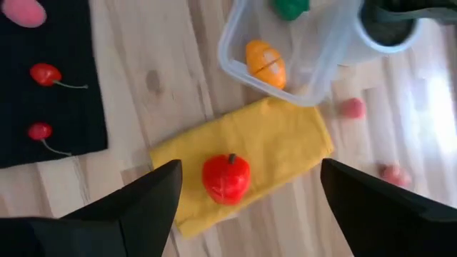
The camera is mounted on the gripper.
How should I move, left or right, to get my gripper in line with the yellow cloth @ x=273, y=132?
Right.

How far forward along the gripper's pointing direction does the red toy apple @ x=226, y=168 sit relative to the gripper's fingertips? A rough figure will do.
14 cm.

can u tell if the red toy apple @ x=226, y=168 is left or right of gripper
Left.

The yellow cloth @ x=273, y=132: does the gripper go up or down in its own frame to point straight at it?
Down.

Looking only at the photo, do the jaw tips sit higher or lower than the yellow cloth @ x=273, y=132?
Lower.

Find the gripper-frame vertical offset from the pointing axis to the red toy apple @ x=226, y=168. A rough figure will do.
8 cm down.

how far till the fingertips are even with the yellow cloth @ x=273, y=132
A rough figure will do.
20 cm.

